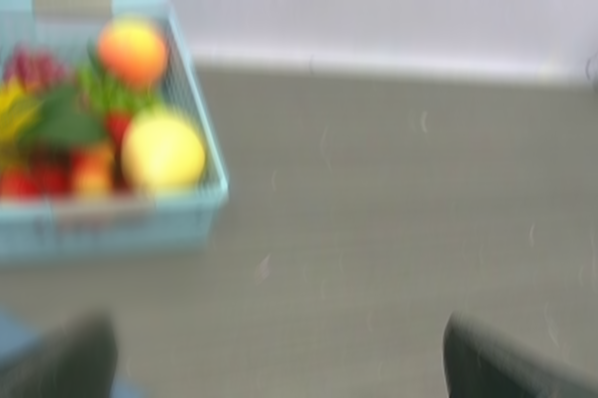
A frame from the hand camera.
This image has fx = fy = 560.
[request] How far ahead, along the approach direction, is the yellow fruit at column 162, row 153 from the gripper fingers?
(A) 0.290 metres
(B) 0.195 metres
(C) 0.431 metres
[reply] A
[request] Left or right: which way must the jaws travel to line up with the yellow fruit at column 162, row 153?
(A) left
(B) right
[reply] A
